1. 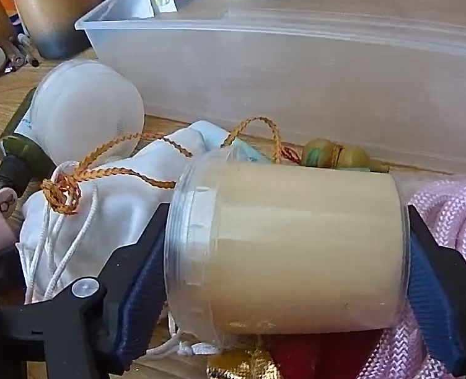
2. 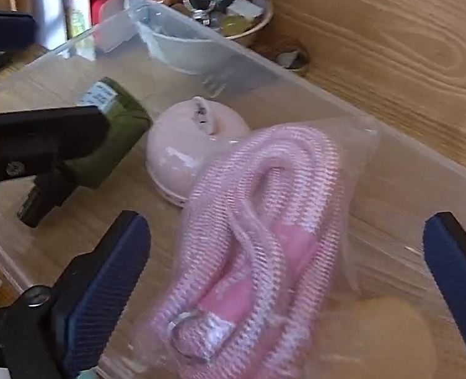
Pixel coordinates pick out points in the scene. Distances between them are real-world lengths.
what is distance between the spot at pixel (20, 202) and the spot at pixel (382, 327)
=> 8.1 inches
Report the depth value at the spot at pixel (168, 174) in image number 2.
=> 8.1 inches
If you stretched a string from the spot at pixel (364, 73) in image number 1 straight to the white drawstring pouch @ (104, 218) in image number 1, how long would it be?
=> 4.6 inches
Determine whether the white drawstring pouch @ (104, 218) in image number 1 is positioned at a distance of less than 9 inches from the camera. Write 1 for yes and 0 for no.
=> 1
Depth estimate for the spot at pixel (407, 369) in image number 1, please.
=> 4.0 inches
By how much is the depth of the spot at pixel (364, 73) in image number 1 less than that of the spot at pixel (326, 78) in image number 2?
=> 6.5 inches
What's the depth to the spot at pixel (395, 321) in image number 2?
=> 5.4 inches
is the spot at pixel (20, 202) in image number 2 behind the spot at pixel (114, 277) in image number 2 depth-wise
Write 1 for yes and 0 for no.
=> 1
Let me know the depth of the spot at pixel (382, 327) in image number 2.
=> 5.2 inches
